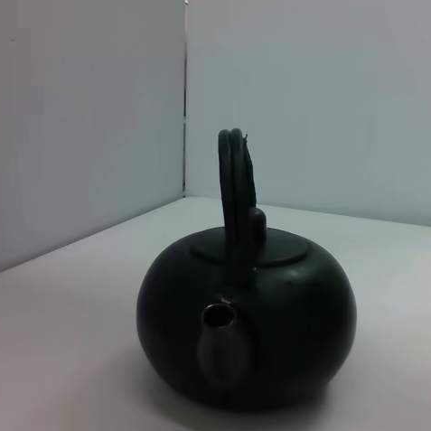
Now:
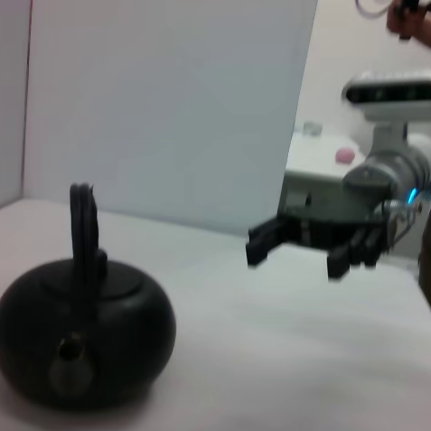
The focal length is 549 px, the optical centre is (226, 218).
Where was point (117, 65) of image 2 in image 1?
[276, 44]
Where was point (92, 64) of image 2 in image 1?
[249, 47]
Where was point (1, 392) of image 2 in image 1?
[150, 381]
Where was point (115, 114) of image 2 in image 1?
[275, 98]
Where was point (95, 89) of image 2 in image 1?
[253, 74]
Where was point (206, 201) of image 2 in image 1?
[382, 188]
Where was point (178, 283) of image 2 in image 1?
[354, 274]
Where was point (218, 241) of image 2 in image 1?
[399, 232]
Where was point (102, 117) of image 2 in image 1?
[261, 103]
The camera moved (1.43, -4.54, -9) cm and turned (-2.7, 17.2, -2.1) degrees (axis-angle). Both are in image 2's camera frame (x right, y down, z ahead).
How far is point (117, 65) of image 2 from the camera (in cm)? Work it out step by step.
Match in image 1: (276, 44)
Lens distortion: small
With the camera's turn undone = (276, 44) rotated by (2.7, -17.2, 2.1) degrees = (116, 11)
Disparity in y = 11 - 65 = -54 px
Pixels from centre = 11 - 218 = -207 px
Depth = (focal length * move down - pixels from centre * move ahead) / disparity = (549 * (-4.54) - (-207) * (-9)) / (-54) = (-2492.46 - 1863) / (-54) = -4355.46 / (-54) = 80.7 cm
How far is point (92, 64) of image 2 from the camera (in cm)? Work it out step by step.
Match in image 1: (249, 47)
Lens distortion: small
With the camera's turn undone = (249, 47) rotated by (2.7, -17.2, 2.1) degrees = (87, 10)
Disparity in y = 10 - 64 = -54 px
Pixels from centre = 10 - 218 = -208 px
Depth = (focal length * move down - pixels from centre * move ahead) / disparity = (549 * (-4.54) - (-208) * (-9)) / (-54) = (-2492.46 - 1872) / (-54) = -4364.46 / (-54) = 80.8 cm
